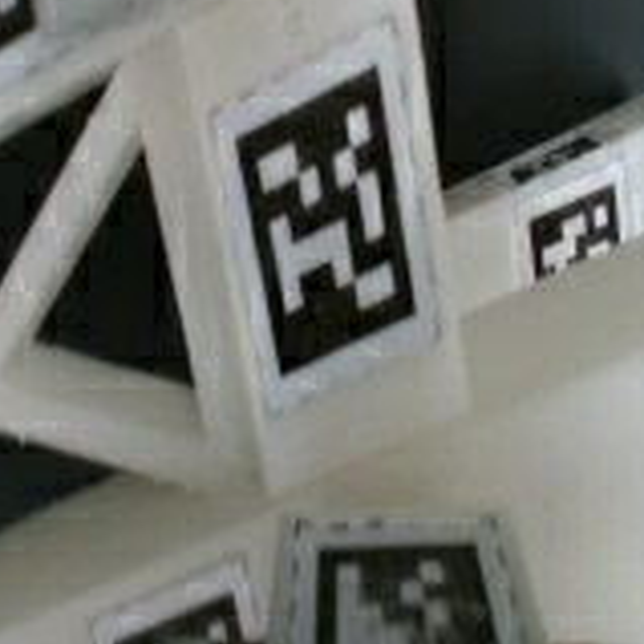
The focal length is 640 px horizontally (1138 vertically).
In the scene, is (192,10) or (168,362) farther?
(168,362)

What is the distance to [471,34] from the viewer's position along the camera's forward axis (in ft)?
0.582

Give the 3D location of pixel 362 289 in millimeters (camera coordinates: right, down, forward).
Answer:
(6, -3, 94)

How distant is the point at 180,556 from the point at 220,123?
1.38 inches

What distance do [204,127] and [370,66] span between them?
0.024 meters

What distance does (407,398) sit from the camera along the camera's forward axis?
0.316ft

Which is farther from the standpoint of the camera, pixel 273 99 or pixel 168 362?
pixel 168 362

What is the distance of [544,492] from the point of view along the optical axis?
96mm

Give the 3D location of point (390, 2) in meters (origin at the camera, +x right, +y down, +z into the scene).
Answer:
(0.009, -0.025, 0.088)

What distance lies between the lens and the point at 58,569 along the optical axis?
10.9 cm

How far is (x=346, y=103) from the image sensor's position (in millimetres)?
91

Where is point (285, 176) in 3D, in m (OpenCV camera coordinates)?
(-0.005, -0.012, 0.093)

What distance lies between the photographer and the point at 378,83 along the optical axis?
9.0 cm

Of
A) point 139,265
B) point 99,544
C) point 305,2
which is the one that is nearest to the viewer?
point 305,2

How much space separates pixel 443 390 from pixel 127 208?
122 mm

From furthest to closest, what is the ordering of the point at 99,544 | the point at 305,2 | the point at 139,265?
the point at 139,265
the point at 99,544
the point at 305,2

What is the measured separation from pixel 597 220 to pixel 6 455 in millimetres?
172

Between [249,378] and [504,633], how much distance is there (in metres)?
0.046

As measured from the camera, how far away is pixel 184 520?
103mm

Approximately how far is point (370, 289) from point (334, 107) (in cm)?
1.6

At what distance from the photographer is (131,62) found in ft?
0.328

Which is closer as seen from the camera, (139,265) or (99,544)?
(99,544)

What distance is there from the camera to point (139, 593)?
0.308ft
